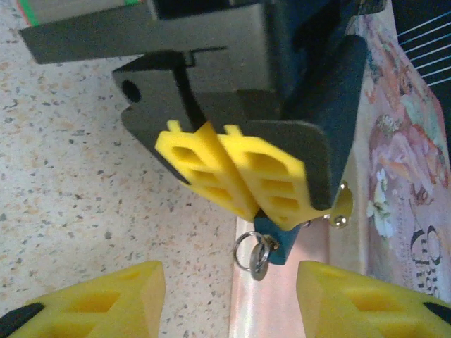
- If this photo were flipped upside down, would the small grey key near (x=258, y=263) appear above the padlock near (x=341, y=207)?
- Yes
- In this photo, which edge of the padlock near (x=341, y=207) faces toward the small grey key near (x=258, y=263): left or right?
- Left
